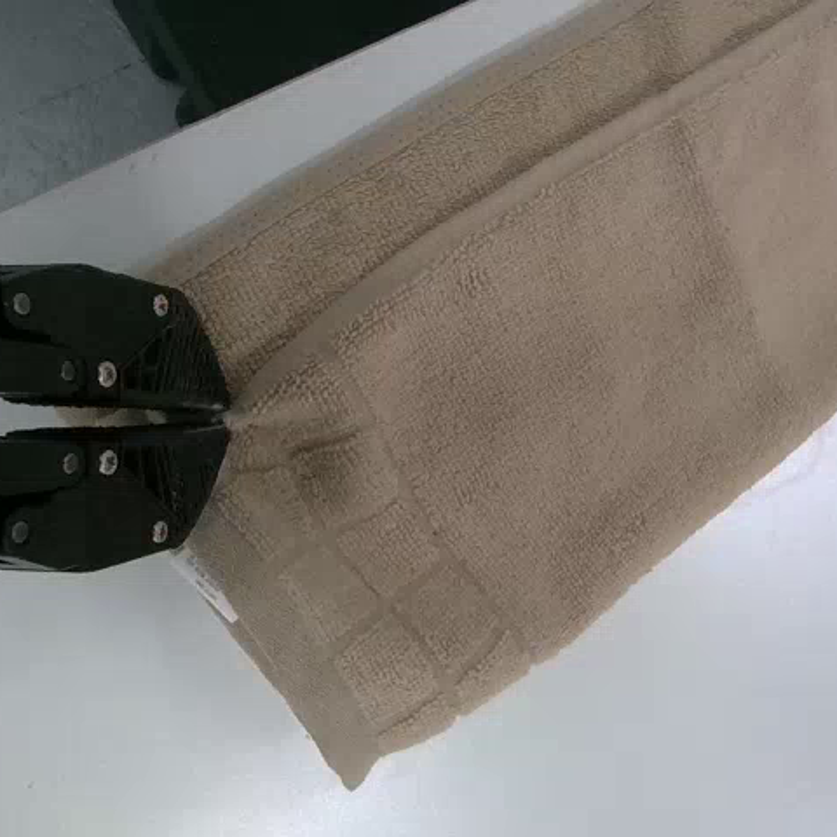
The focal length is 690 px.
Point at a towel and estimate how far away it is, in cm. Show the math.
Position in the image: (530, 326)
Opposite edges: (461, 82), (737, 496)
Size in the image = √((737 - 461)² + (496 - 82)²) = 498 px
Physical size ≈ 17.9 cm
Depth = focal length · physical size / size in the image = 690 · 17.9 / 498 = 24.8 cm
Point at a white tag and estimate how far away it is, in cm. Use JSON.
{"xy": [187, 562], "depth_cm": 19.7}
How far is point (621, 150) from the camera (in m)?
0.227
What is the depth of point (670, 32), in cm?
23.1
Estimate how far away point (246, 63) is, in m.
0.613
